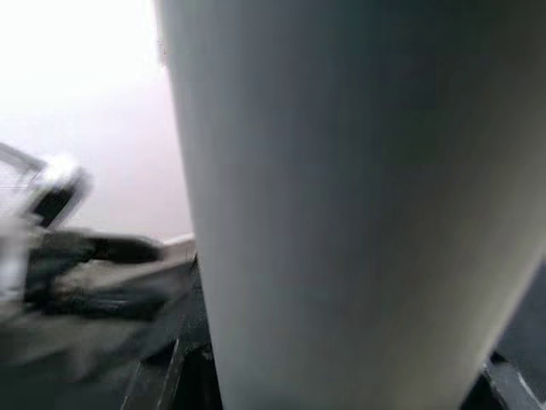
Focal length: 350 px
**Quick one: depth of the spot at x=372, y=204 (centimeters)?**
4.4 cm.

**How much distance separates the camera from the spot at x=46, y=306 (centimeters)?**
22.4 cm.

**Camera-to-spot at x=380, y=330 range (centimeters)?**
5.3 cm.

